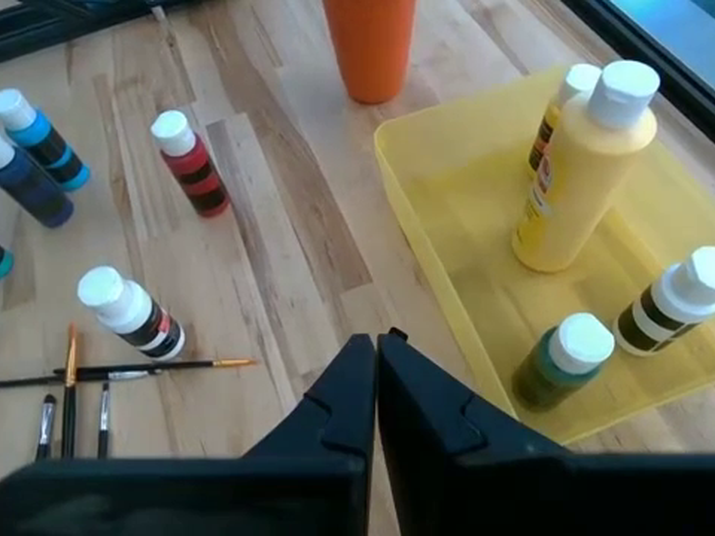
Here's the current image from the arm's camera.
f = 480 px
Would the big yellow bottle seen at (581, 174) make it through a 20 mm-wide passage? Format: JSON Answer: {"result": false}
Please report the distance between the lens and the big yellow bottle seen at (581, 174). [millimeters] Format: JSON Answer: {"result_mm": 273}
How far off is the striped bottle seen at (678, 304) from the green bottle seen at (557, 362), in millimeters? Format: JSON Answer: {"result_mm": 86}
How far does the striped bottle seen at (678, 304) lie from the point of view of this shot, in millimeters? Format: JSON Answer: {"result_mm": 272}
